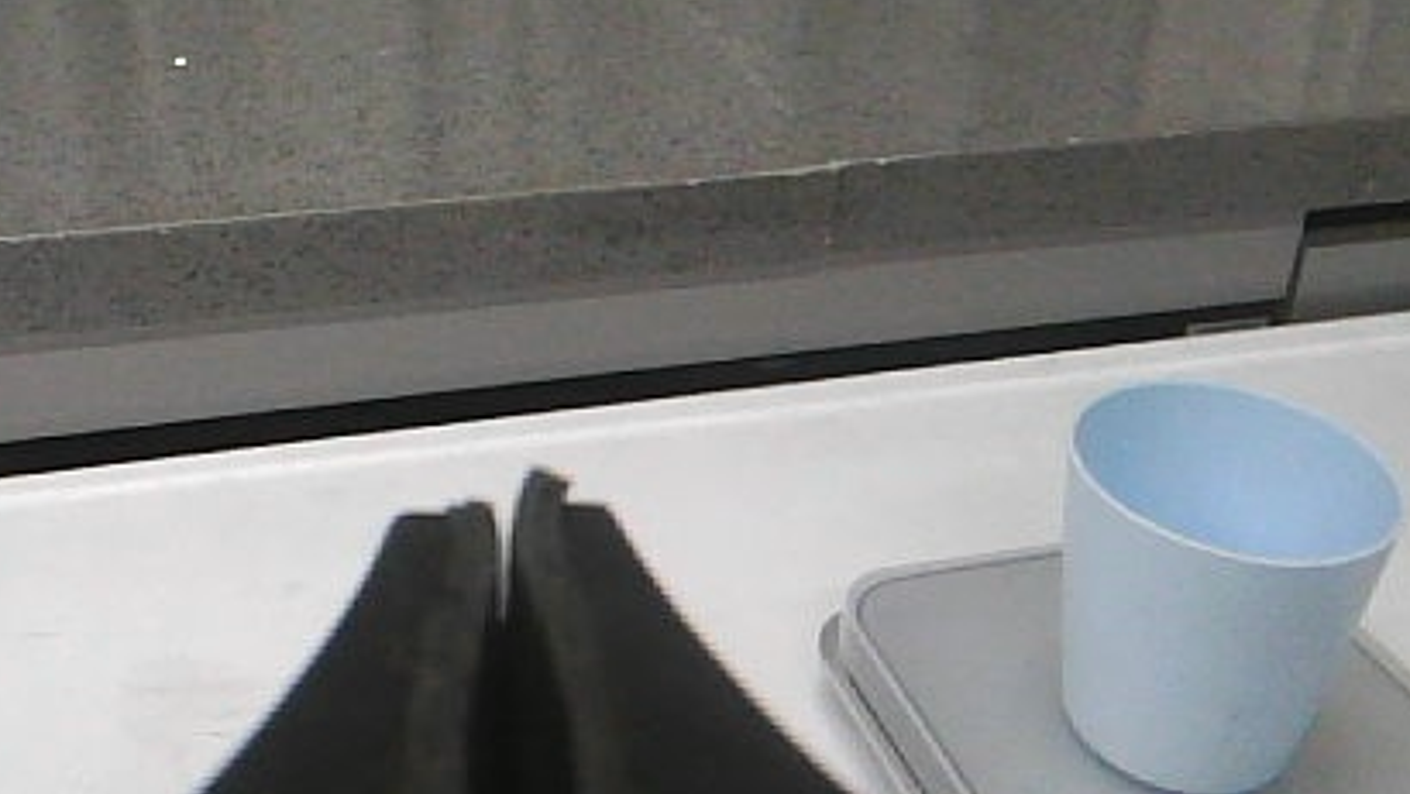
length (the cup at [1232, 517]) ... 9.9cm
